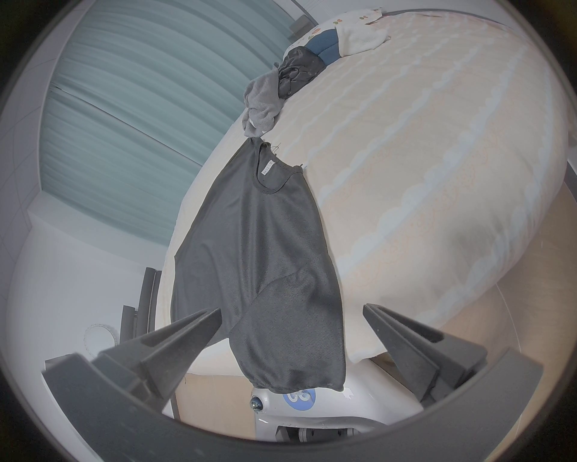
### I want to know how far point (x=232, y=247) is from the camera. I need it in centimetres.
Approx. 27.3 cm

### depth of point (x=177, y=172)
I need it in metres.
Approx. 1.504 m

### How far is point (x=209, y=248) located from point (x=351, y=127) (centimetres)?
Approx. 37.0 cm

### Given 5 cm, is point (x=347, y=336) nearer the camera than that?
No

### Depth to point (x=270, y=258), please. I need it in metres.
Approx. 0.191 m

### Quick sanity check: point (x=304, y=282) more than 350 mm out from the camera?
No

